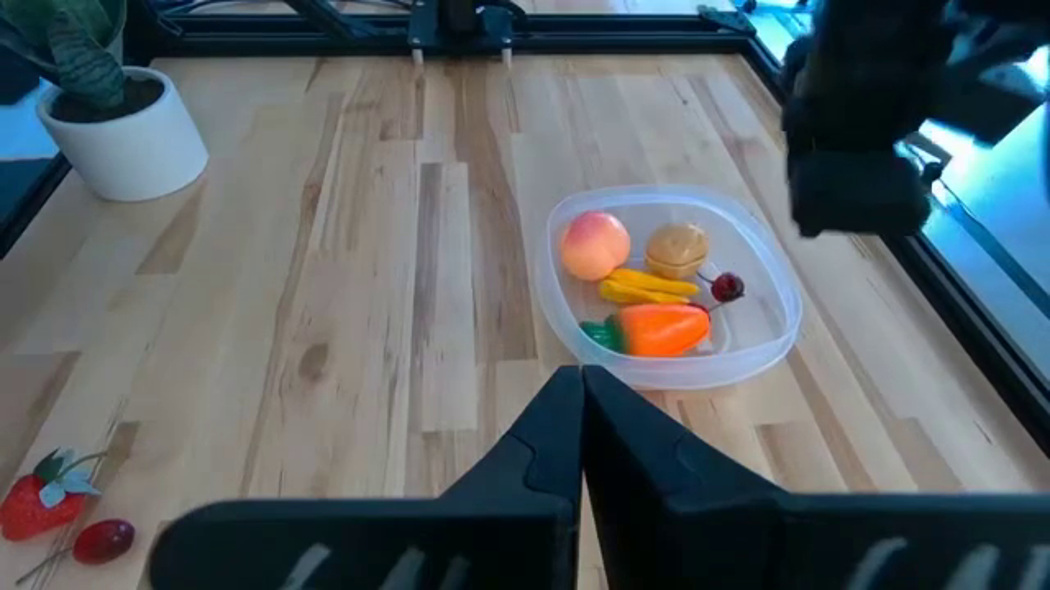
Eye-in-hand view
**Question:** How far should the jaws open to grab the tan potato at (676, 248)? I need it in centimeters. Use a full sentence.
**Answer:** To grasp the tan potato at (676, 248), the gripper must open about 4.5 cm.

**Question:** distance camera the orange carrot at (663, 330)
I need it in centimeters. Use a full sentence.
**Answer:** Looking through the camera, the orange carrot at (663, 330) is about 36.3 cm away.

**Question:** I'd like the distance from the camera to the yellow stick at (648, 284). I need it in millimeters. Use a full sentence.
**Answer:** The yellow stick at (648, 284) has a depth from the camera of 395 mm.

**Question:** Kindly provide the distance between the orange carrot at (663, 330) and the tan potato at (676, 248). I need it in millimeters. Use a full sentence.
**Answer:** The orange carrot at (663, 330) and the tan potato at (676, 248) sit about 73 mm from each other.

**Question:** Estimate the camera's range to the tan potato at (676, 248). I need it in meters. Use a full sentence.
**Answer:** The z-distance from the camera to the tan potato at (676, 248) is 0.401 m.

